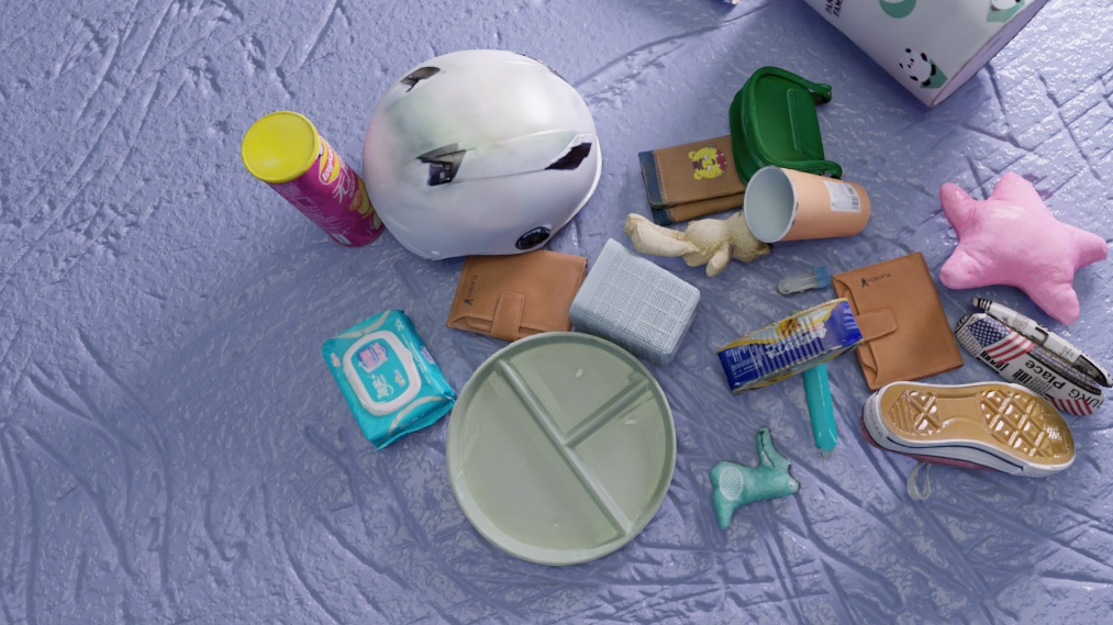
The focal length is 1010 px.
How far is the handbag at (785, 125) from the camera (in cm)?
110.6
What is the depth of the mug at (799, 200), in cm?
105.9
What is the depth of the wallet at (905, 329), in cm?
106.6
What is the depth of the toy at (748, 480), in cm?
101.9
